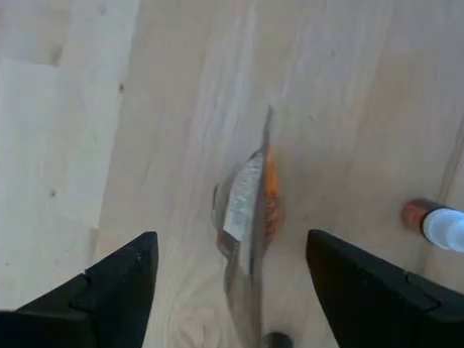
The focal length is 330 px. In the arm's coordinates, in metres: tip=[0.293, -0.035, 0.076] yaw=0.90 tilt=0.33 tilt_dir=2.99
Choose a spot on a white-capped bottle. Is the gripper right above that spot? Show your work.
White-capped bottle: pixel (445, 227)
Where the gripper would land: (236, 224)
Error right in the image ≈ 0.089 m
Error up in the image ≈ -0.002 m
Image right, in the arm's axes = (cos(yaw), sin(yaw)) = (cos(0.90), sin(0.90)) = (0.622, 0.783)
Image up, in the arm's axes = (-sin(yaw), cos(yaw)) = (-0.783, 0.622)
Move = error right · image right + error up · image up = 0.089 · (0.622, 0.783) + (-0.002) · (-0.783, 0.622) = (0.057, 0.068) m
New position = tip + move = (0.293, -0.035) + (0.057, 0.068) = (0.350, 0.033) m
Length of the move = √(0.057² + 0.068²) = 0.089 m
Lined up (within 0.02 m)? 0.089 ≥ 0.02, so no
